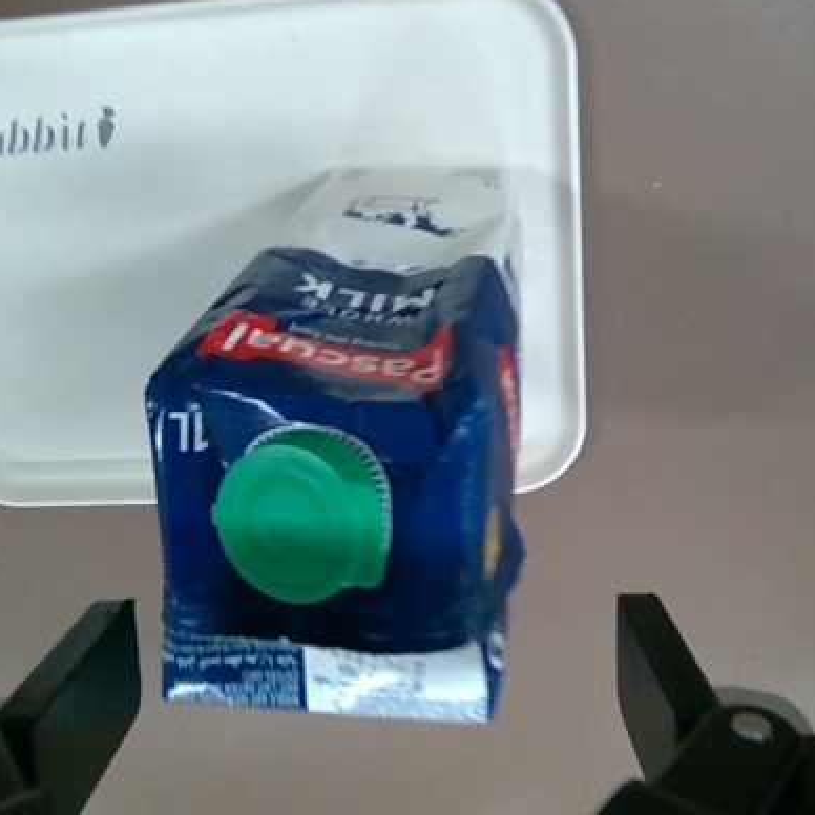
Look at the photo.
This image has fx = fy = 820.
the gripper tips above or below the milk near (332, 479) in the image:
below
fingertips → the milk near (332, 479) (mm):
34
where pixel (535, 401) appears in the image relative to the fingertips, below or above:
above
